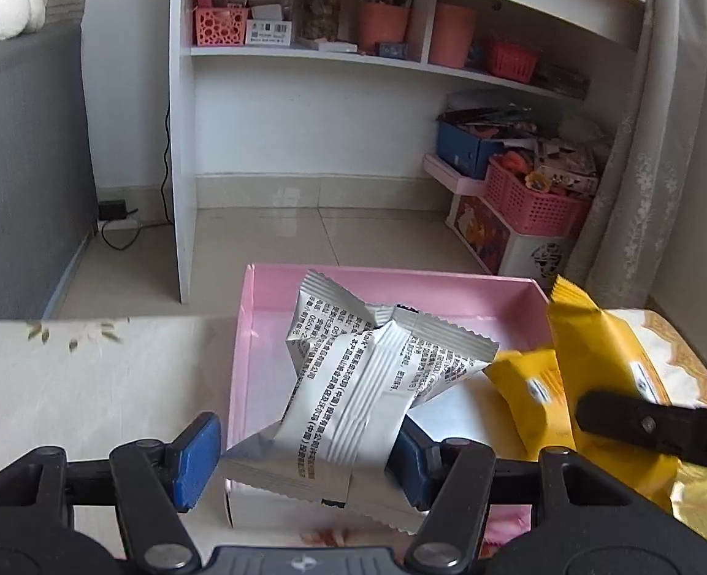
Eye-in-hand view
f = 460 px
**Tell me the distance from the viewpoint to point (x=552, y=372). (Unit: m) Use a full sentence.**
From the look of it, point (x=552, y=372) is 0.298 metres from the camera.

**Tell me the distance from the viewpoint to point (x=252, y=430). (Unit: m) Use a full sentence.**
From the look of it, point (x=252, y=430) is 0.275 metres from the camera.

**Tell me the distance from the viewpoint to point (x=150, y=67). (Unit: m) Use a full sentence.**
From the look of it, point (x=150, y=67) is 0.873 metres from the camera.

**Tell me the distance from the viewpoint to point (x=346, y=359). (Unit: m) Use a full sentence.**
From the look of it, point (x=346, y=359) is 0.137 metres from the camera.

